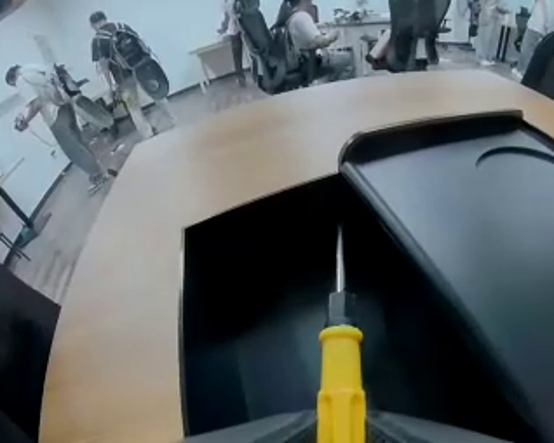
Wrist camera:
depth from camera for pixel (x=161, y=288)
roughly 21.3 cm
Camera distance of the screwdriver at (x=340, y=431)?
roughly 8.3 cm
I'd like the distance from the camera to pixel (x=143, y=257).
roughly 25.2 cm
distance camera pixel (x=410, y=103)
roughly 37.7 cm
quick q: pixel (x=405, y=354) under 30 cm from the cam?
yes
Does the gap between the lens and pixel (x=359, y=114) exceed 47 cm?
no
